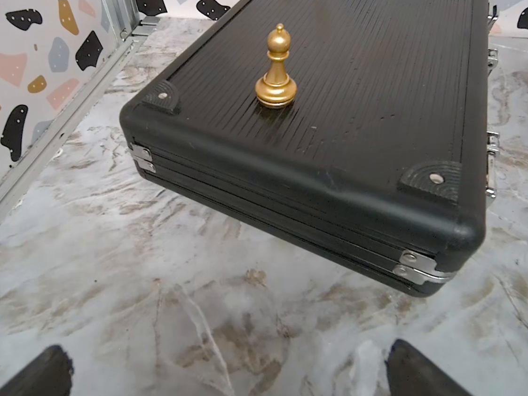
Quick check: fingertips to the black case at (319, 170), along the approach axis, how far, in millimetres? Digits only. 80
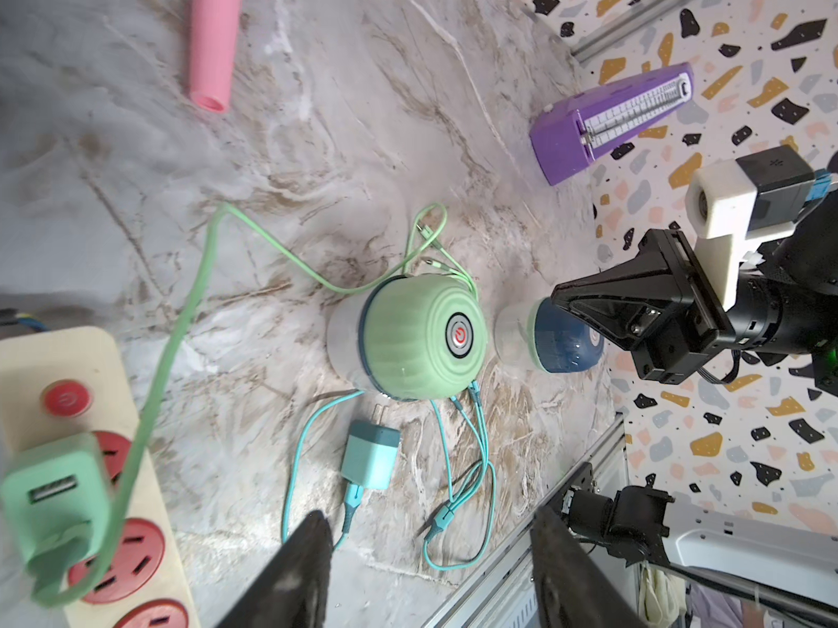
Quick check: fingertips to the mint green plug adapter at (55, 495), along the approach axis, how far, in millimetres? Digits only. 29
